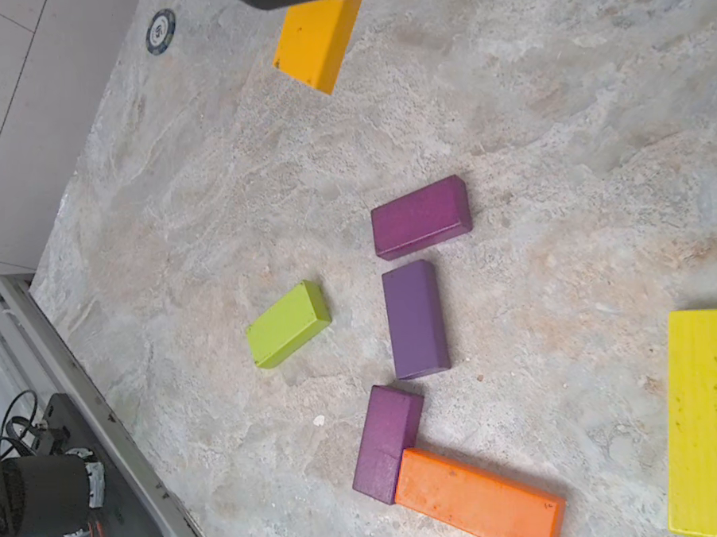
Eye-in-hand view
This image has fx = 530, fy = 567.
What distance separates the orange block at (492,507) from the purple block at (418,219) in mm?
157 mm
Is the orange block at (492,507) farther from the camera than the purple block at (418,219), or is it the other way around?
the purple block
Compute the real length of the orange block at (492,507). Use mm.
91 mm
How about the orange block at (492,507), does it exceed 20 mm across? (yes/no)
yes
